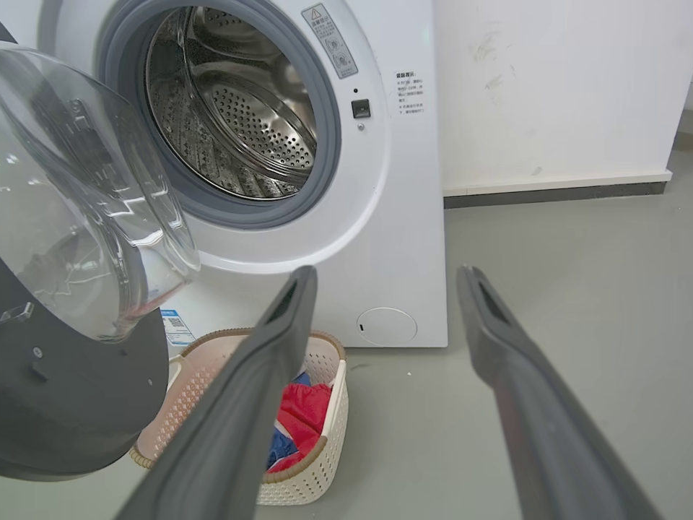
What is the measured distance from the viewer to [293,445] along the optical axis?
0.539 meters

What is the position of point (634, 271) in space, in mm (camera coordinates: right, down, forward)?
(657, 26, 752)

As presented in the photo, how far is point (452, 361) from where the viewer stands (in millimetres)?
676

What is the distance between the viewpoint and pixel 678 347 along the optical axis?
585 mm

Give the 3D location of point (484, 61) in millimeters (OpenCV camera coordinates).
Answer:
(346, -504, 864)

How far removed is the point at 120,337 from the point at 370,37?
38.1 centimetres

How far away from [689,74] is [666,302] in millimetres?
600

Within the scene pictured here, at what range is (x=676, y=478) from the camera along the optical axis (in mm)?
440

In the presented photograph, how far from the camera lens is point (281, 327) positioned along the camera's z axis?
0.303 ft

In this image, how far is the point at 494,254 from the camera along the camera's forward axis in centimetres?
90.2

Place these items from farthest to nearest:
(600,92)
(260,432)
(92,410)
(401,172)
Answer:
(600,92), (401,172), (92,410), (260,432)

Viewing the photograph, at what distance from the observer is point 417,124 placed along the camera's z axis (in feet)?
1.393

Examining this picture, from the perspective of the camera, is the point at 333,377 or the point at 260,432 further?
the point at 333,377

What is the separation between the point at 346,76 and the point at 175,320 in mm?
590

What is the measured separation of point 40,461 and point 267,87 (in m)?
0.777

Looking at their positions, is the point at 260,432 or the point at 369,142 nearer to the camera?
the point at 260,432

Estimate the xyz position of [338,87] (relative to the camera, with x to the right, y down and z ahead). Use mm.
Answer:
(-10, -212, 438)

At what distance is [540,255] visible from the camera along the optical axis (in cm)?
86.5

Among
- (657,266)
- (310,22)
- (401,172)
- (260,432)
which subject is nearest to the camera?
(260,432)

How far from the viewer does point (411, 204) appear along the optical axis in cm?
49.3

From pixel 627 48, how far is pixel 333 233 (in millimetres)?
872

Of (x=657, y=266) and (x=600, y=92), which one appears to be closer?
(x=657, y=266)

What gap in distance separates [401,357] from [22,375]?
1.929 feet
